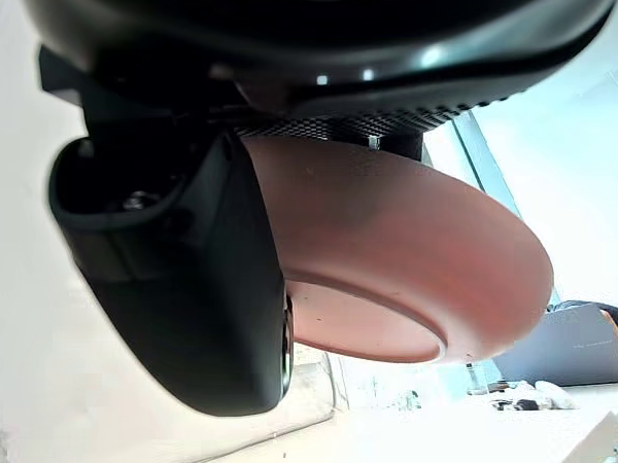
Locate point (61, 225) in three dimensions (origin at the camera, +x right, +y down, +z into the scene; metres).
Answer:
(-0.035, -0.001, 0.045)

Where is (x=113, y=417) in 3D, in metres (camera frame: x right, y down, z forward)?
(-0.355, 0.339, 0.579)

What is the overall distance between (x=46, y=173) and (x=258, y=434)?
726mm

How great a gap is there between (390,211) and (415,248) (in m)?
0.01

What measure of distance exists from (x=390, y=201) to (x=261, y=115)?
0.05 metres

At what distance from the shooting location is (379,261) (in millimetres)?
96

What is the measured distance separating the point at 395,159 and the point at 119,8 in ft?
0.24

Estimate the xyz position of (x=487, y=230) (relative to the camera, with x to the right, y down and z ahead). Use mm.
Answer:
(59, 0, 100)

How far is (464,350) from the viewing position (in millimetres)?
130

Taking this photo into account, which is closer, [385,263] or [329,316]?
[385,263]

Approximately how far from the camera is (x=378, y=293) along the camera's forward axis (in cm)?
10.0

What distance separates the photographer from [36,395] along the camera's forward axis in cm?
53.5

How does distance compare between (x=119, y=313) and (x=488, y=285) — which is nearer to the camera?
(x=119, y=313)

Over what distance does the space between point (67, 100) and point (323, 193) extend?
0.206ft

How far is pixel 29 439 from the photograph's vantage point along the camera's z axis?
1.664ft

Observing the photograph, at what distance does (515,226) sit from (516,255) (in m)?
0.01

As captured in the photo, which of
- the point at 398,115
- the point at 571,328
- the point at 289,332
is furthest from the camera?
the point at 571,328

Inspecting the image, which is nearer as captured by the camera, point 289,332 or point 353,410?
point 289,332

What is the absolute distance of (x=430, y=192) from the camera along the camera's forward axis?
0.09 metres

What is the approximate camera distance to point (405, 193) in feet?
0.31

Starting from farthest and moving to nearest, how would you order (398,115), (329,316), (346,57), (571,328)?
(571,328)
(329,316)
(398,115)
(346,57)

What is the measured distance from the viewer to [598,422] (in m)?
0.44

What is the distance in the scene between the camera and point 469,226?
98 millimetres
